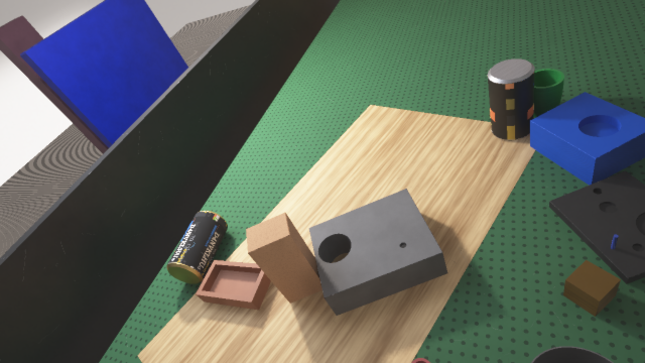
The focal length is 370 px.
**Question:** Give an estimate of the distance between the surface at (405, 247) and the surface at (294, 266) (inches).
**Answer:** 6

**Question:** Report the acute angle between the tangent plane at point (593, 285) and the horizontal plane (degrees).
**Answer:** 0

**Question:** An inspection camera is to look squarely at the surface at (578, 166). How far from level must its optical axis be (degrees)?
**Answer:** 0

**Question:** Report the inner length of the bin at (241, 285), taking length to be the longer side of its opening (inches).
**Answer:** 4

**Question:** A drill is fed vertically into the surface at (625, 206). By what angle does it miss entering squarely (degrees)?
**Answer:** 0

